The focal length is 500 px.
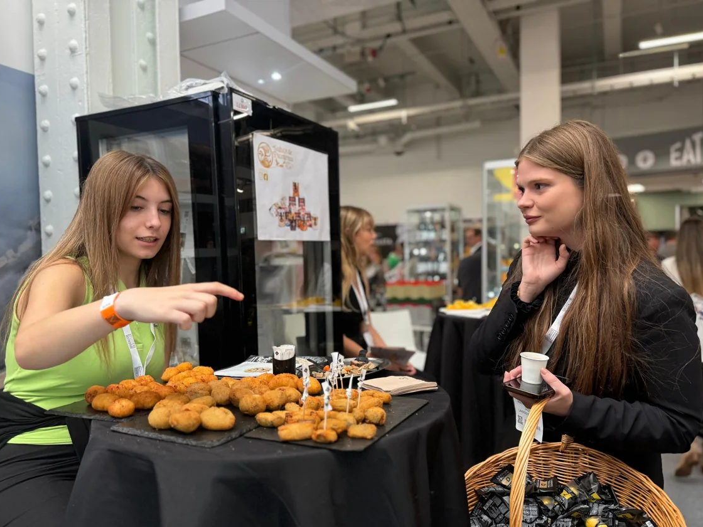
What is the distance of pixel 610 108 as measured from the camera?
9.83 m

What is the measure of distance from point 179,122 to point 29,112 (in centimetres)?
86

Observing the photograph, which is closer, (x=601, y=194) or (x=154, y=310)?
(x=154, y=310)

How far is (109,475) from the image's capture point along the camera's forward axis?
105 centimetres

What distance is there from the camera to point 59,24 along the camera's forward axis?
237 centimetres

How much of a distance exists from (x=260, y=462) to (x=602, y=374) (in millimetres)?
1026

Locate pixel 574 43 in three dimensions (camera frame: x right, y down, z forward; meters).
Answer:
(3.88, -3.82, 8.55)

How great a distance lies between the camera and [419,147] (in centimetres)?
1242

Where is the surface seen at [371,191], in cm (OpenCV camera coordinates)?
(53, -191, 1316)

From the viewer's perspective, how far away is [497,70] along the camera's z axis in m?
8.03

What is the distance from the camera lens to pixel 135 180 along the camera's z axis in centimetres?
170

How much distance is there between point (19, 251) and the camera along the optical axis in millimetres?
2334

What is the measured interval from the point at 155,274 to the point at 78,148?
2.98 ft

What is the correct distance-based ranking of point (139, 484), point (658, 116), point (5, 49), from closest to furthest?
1. point (139, 484)
2. point (5, 49)
3. point (658, 116)

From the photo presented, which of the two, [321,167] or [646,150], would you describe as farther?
[646,150]

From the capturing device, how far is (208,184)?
2113 mm

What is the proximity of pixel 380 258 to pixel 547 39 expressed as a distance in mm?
6095

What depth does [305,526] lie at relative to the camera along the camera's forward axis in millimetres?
977

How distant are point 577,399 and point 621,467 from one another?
28 cm

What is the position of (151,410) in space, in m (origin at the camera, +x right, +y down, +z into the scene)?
(-0.51, 0.38, 1.27)

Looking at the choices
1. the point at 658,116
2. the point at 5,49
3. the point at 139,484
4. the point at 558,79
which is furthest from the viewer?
the point at 658,116

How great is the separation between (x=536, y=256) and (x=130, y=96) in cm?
201

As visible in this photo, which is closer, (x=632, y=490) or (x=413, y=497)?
(x=413, y=497)
